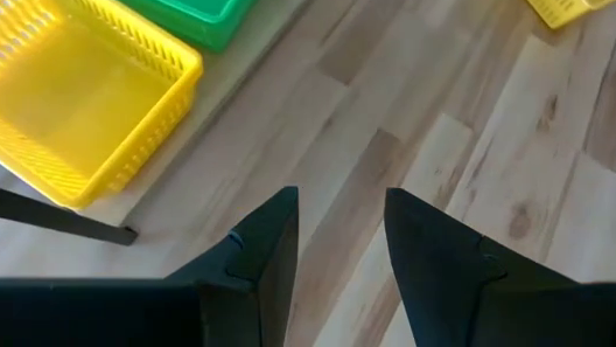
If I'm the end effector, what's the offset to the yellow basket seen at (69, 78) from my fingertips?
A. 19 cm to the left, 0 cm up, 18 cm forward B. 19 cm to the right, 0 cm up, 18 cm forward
A. 19 cm to the left, 0 cm up, 18 cm forward
